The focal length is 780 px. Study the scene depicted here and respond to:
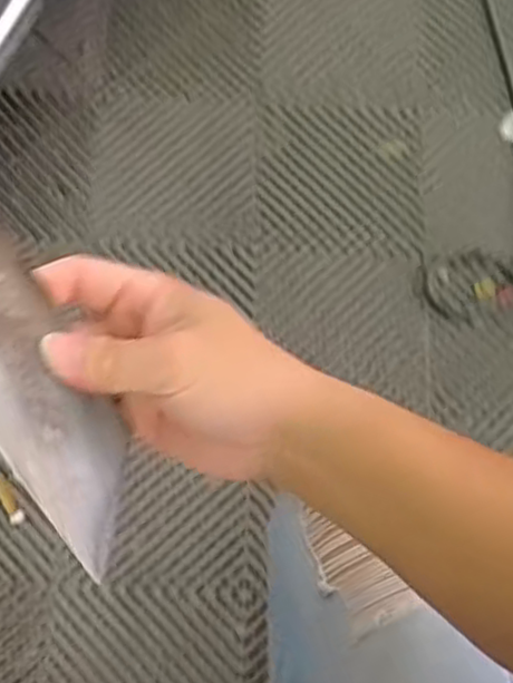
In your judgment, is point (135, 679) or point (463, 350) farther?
point (463, 350)

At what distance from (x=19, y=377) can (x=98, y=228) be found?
0.686 meters

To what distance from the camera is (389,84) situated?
1029mm

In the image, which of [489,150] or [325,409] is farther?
[489,150]

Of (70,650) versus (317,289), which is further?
(317,289)

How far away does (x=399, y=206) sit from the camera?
0.975m

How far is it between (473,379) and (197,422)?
2.134ft

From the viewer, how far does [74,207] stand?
0.946 meters

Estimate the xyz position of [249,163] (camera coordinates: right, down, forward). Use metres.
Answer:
(-0.010, -0.212, 0.980)

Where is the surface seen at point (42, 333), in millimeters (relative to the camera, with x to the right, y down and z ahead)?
(-82, -3, 296)

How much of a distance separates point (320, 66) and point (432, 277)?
0.305 m

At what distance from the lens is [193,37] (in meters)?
1.035

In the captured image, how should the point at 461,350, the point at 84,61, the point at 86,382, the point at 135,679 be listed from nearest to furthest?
the point at 86,382 < the point at 135,679 < the point at 461,350 < the point at 84,61

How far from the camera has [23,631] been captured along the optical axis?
0.766m

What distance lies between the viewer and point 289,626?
529 mm

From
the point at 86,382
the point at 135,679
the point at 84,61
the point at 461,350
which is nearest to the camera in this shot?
the point at 86,382

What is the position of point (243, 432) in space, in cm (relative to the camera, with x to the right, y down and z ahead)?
(-0.5, 3.6, 30.5)

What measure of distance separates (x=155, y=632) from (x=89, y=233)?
1.537 feet

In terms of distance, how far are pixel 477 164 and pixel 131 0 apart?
1.575ft

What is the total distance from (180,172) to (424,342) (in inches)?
14.00

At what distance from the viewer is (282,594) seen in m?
0.536

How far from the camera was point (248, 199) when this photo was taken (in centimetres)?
96.1

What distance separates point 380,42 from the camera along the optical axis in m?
1.048
